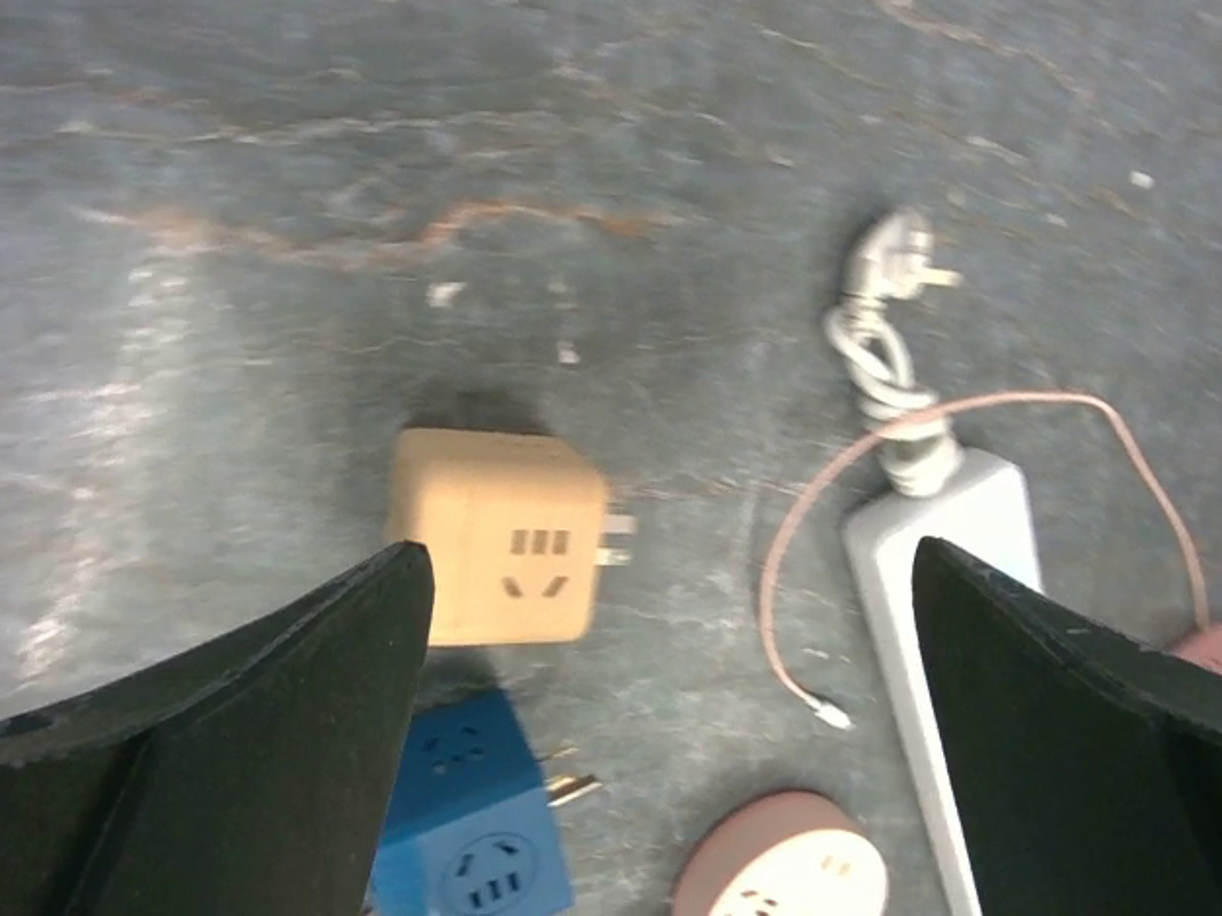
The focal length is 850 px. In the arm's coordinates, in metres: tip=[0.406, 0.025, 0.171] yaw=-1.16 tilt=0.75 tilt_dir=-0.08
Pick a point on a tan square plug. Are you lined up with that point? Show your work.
Tan square plug: pixel (497, 496)
Going straight down, the gripper lands at: (484, 406)
Error right in the picture ≈ -0.009 m
Error up in the picture ≈ -0.017 m
Picture right, in the arm's axes = (cos(yaw), sin(yaw)) = (cos(-1.16), sin(-1.16)) = (0.399, -0.917)
Picture up, in the arm's axes = (-sin(yaw), cos(yaw)) = (0.917, 0.399)
Move = error right × picture right + error up × picture up = -0.009 × (0.399, -0.917) + (-0.017) × (0.917, 0.399) = (-0.019, 0.001) m
Target = tip + move = (0.406, 0.025) + (-0.019, 0.001) = (0.387, 0.026) m
Distance to move = √((-0.019)² + 0.001²) = 0.019 m
Lined up (within 0.02 m)? 0.019 < 0.02, so yes
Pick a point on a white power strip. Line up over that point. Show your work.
White power strip: pixel (973, 515)
Going straight down, the gripper lands at: (484, 406)
Error right in the picture ≈ 0.197 m
Error up in the picture ≈ -0.059 m
Picture right, in the arm's axes = (cos(yaw), sin(yaw)) = (cos(-1.16), sin(-1.16)) = (0.399, -0.917)
Picture up, in the arm's axes = (-sin(yaw), cos(yaw)) = (0.917, 0.399)
Move = error right × picture right + error up × picture up = 0.197 × (0.399, -0.917) + (-0.059) × (0.917, 0.399) = (0.025, -0.204) m
Target = tip + move = (0.406, 0.025) + (0.025, -0.204) = (0.431, -0.179) m
Distance to move = √(0.025² + (-0.204)²) = 0.206 m
Lined up before the move (within 0.02 m)? 0.206 ≥ 0.02, so no
